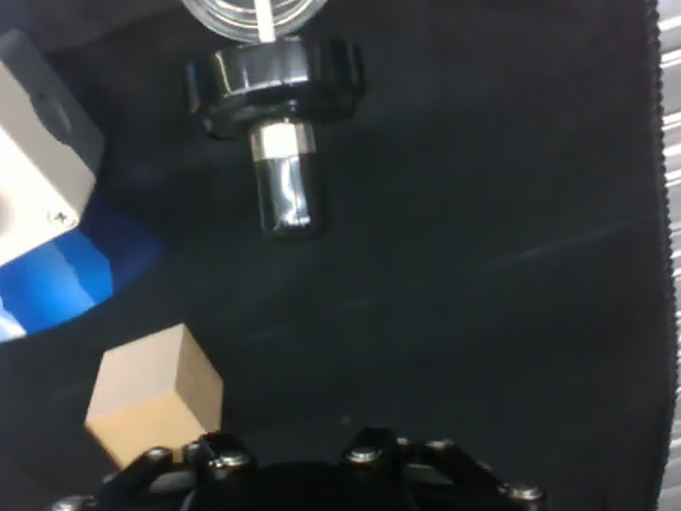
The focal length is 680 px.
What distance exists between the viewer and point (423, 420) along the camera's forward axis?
52.6cm

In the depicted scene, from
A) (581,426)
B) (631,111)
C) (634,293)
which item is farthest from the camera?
(581,426)

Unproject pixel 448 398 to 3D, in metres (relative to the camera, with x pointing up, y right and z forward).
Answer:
(-0.106, 0.080, 0.516)

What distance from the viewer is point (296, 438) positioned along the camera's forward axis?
523 mm

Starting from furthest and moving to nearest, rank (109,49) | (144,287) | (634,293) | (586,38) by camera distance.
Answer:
1. (634,293)
2. (144,287)
3. (586,38)
4. (109,49)

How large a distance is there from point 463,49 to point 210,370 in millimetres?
263

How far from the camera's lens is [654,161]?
420 mm

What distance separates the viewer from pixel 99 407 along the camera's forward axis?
1.353 feet

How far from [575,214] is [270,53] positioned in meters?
0.280

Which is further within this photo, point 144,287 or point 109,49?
point 144,287

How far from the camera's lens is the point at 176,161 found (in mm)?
381

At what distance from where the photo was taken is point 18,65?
31.1 centimetres

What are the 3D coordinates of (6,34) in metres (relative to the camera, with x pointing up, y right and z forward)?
(0.108, -0.163, 0.330)

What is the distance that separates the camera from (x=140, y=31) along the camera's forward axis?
0.338 meters

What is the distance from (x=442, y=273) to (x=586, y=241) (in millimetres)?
94

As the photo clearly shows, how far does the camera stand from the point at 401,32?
0.355m

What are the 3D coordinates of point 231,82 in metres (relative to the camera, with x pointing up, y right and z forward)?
(0.055, -0.035, 0.216)

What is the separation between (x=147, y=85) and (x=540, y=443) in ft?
1.336

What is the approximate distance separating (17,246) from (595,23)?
30.8 centimetres

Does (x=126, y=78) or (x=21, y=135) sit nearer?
(x=21, y=135)

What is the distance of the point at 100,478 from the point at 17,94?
0.335 metres

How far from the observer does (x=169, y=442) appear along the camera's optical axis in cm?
42.2

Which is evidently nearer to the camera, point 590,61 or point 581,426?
point 590,61
